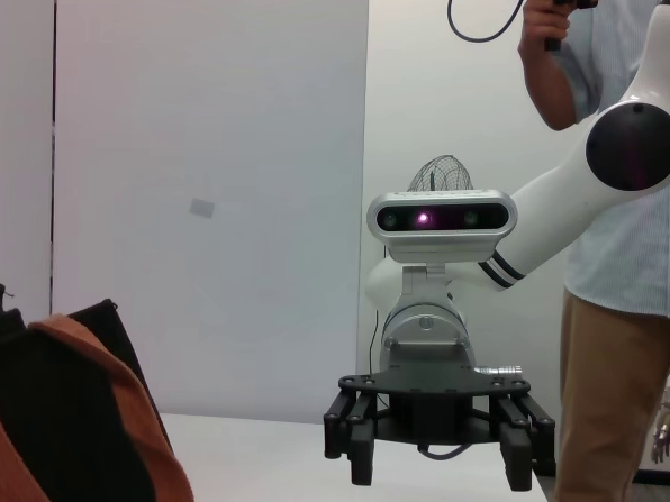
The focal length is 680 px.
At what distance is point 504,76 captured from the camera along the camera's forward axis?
2391 mm

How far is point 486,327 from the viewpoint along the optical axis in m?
2.505

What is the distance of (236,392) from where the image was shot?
2.911 ft

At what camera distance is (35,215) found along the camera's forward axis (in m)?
0.858

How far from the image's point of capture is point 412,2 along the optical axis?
7.878 ft

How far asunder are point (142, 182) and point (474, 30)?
180.3 centimetres

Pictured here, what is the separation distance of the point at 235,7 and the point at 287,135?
0.167 metres

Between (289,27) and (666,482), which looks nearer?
(289,27)

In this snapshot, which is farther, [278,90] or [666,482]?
[666,482]

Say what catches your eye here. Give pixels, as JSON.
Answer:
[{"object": "person", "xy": [623, 266]}, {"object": "bag", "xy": [47, 437]}]

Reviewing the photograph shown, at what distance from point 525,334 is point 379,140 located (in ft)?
2.862

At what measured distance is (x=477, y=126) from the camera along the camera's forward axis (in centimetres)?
241.6

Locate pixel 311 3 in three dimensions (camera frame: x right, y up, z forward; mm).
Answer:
(-28, 300, 837)

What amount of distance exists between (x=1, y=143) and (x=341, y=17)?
1.388ft

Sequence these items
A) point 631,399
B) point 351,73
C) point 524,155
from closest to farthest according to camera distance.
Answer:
point 351,73 → point 631,399 → point 524,155

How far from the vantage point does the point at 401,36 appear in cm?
241.3

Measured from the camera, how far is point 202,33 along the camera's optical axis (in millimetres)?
853

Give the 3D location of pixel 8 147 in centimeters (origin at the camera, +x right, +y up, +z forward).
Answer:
(-38.0, 12.0, 79.9)
